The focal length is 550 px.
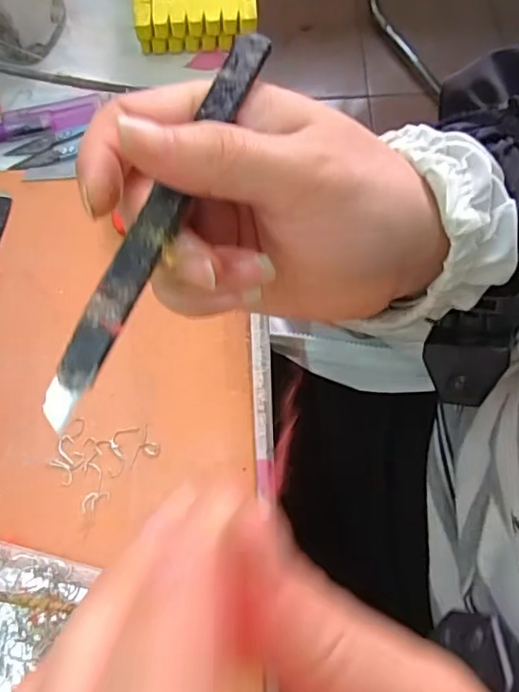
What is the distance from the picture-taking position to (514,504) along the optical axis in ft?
0.83

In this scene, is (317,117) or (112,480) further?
(112,480)

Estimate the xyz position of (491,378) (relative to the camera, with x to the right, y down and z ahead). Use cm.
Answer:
(9.5, 1.4, 24.6)

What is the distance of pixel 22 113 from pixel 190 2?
0.13 metres

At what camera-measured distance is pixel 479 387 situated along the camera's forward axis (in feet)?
0.82

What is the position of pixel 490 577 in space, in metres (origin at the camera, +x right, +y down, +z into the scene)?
(0.103, 0.108, 0.266)

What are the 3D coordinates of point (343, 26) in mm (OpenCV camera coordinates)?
(171, -711, 1284)

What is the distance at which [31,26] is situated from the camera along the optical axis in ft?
1.14

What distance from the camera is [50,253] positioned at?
32.2cm

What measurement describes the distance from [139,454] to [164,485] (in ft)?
0.07

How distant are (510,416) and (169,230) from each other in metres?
0.19

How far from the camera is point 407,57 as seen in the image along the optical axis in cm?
125.8

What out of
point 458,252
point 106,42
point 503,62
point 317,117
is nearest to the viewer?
point 317,117

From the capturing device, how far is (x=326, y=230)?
0.570ft

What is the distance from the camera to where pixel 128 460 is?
11.38 inches

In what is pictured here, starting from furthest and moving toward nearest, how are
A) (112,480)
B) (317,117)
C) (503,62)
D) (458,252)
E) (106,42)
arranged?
(106,42) > (112,480) > (503,62) > (458,252) > (317,117)

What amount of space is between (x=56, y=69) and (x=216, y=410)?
0.26m

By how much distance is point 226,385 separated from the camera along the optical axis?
30.6 cm

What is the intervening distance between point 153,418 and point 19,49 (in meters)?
0.27

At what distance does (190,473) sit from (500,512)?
15.1 cm

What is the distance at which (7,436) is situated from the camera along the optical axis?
0.942 feet
